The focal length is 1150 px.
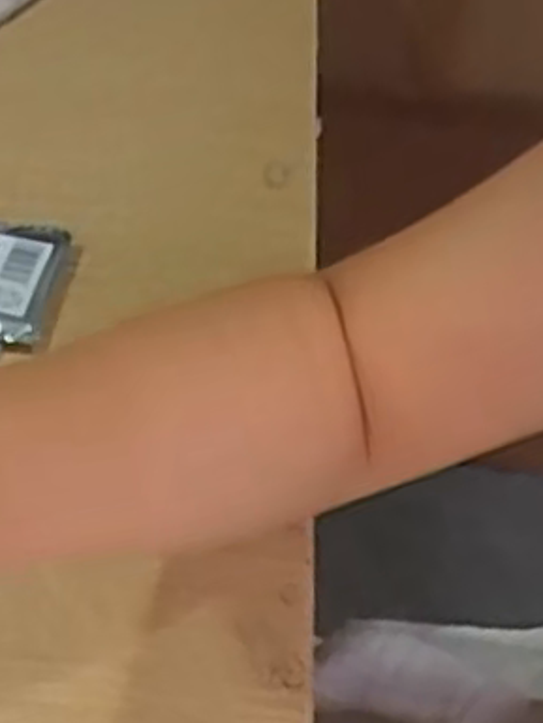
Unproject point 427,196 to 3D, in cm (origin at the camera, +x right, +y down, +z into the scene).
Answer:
(13.1, -14.3, 100.4)

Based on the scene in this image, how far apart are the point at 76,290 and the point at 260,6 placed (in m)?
0.228

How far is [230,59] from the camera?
1.905 ft

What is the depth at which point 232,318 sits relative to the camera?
0.333 meters

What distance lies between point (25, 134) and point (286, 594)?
0.848ft

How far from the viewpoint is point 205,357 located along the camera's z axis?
1.014 ft

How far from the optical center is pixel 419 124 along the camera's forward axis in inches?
38.06

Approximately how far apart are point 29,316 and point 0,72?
0.581ft

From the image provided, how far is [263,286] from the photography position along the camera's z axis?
1.163ft

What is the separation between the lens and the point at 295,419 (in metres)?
0.321

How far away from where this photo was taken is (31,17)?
598 millimetres

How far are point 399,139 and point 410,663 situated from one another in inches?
22.39

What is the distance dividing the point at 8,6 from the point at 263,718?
1.369 feet

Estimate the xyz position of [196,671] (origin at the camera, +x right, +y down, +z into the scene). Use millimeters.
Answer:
(-24, 96, 363)

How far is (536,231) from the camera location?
31.2 centimetres

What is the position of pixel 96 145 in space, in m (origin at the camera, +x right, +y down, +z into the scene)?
(-0.081, -0.101, 0.528)

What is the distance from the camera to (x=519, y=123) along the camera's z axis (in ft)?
3.229

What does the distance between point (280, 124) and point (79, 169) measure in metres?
0.099
